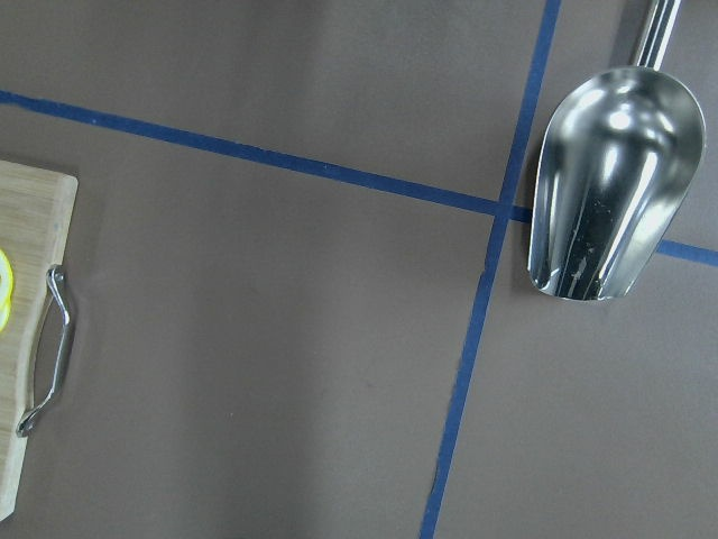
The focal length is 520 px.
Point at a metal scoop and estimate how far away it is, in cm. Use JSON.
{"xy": [611, 181], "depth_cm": 32.2}
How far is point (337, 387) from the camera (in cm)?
36.1
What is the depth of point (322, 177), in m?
0.356
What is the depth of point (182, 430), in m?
0.362
